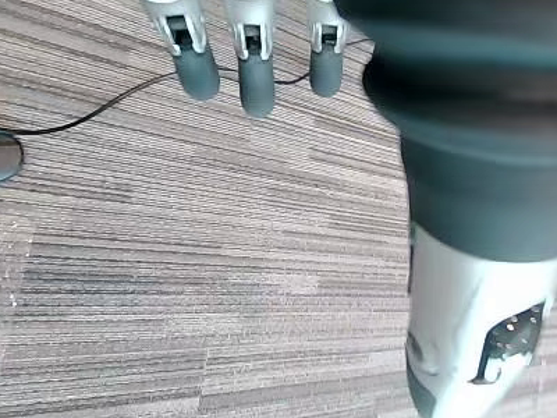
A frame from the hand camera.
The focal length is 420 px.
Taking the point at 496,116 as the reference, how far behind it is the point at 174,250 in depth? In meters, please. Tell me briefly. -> 0.565 m more distance.
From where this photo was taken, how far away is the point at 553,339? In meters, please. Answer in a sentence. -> The depth is 1.085 m.
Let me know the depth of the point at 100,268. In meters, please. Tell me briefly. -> Somewhere near 0.591 m.
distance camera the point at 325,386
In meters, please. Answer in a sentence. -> The depth is 0.765 m.
